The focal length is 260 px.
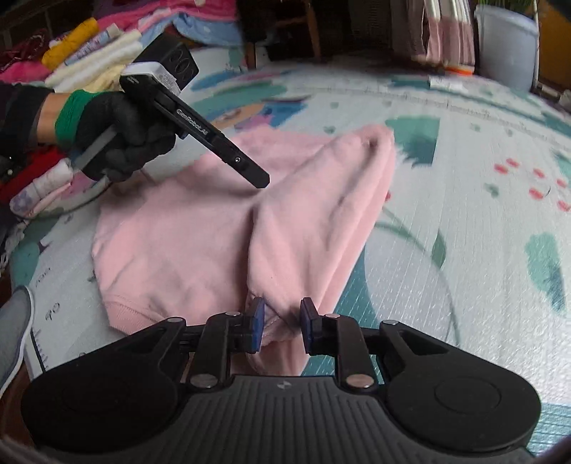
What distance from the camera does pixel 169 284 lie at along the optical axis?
210mm

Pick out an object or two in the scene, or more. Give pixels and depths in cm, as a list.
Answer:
- play mat (464, 250): 19.4 cm

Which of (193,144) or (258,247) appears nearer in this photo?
(258,247)

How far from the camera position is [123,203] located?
1.094 feet

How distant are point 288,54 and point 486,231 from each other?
1498 mm

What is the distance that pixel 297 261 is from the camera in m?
0.186

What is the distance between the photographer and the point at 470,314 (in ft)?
0.506

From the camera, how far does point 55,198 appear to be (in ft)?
1.564

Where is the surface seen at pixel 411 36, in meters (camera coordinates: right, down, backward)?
(0.374, -0.579, -0.514)

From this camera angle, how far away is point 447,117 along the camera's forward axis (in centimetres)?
39.6

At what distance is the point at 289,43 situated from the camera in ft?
3.962

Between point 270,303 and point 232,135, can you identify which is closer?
point 270,303

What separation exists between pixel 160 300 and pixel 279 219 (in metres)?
0.119

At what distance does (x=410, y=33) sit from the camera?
506mm

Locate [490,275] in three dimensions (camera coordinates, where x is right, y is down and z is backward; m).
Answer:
(0.180, 0.030, -0.171)

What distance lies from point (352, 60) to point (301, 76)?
0.932ft

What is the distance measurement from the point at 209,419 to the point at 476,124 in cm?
56.9

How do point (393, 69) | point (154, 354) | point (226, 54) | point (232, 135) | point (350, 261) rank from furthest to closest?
point (226, 54) > point (393, 69) > point (232, 135) > point (350, 261) > point (154, 354)
